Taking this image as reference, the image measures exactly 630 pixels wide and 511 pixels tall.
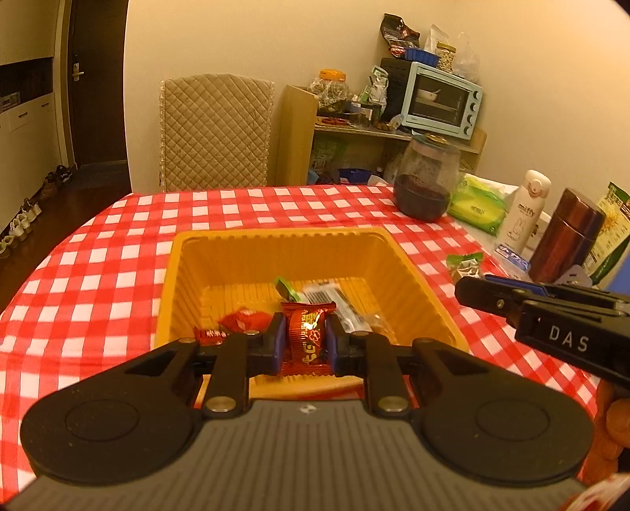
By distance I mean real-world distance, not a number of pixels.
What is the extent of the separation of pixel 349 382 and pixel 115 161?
319.0 centimetres

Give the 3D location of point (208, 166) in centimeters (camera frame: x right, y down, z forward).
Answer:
(-38.0, -31.8, 106.3)

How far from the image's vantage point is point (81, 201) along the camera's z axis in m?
1.851

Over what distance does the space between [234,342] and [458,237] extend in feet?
1.837

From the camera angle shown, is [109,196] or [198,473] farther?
[109,196]

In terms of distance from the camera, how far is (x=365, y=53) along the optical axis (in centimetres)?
117.0

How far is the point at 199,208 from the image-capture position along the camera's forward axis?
50.4 cm

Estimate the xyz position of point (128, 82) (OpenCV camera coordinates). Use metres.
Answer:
(-0.775, -0.722, 0.947)

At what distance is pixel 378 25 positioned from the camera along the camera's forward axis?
1097 mm

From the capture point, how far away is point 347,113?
109.2 centimetres

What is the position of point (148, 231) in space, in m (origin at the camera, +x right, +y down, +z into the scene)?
(-0.256, -0.028, 0.425)

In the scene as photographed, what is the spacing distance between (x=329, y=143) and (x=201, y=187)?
0.669 m

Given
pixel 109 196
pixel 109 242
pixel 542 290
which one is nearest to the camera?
pixel 542 290

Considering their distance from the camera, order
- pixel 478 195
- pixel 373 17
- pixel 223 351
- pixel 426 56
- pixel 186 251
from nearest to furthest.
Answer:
pixel 223 351 → pixel 186 251 → pixel 478 195 → pixel 426 56 → pixel 373 17

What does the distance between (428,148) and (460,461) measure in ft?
1.850

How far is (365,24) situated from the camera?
3.556ft

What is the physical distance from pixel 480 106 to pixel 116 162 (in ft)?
10.215

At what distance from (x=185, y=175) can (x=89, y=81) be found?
89.47 inches

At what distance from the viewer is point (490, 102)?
1.093 m

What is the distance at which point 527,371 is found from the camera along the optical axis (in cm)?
28.6

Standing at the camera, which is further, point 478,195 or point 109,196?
point 109,196

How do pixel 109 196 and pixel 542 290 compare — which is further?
pixel 109 196

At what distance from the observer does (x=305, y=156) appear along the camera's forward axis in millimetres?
1043
